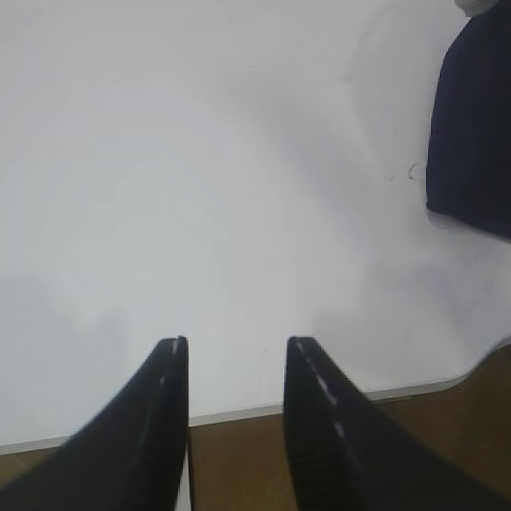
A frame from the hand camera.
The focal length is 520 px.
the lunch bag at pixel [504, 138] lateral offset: 7.3 inches to the right
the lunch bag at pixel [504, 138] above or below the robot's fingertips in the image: above
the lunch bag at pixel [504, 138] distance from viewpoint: 14.3 inches
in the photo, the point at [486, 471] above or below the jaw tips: below
